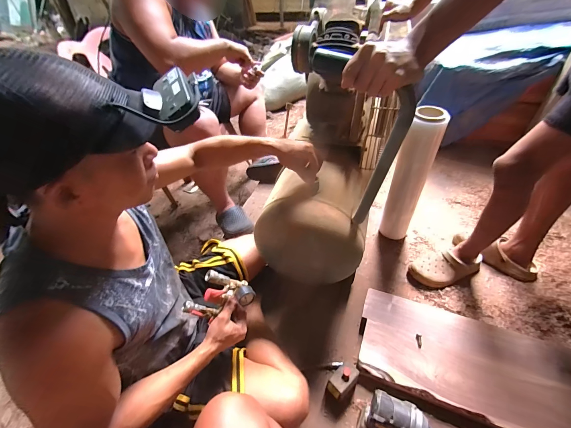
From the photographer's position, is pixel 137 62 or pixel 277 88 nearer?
pixel 137 62

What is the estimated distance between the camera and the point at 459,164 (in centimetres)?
163.1

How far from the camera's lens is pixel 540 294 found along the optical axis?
2.970ft

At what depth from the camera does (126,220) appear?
0.511 meters

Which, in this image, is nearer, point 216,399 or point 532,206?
point 216,399

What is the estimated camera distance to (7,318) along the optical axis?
0.357 meters

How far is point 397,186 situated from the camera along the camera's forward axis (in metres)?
0.962

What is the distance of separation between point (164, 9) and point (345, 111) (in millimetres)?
732

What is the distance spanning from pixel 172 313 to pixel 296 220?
373mm

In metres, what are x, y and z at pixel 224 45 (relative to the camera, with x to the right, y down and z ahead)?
(-0.227, -0.626, 1.002)

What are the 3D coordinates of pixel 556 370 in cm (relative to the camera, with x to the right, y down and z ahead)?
(71.4, 41.3, 71.0)

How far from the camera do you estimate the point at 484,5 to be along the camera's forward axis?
358 mm

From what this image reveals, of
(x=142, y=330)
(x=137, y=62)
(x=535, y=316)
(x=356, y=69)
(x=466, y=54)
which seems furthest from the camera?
(x=466, y=54)

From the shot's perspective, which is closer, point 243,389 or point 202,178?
point 243,389

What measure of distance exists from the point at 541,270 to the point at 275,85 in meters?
2.140

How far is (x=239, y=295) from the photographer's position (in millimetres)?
633

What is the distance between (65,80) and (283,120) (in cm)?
224.3

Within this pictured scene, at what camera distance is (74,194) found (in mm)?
341

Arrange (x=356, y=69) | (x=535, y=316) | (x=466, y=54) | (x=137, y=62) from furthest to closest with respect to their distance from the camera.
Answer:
(x=466, y=54) > (x=137, y=62) > (x=535, y=316) > (x=356, y=69)

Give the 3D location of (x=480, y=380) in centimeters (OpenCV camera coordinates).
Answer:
(52.1, 44.5, 72.2)

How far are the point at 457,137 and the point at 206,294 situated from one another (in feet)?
5.503

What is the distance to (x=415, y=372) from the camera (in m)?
0.737

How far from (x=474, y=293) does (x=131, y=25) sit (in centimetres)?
148.4
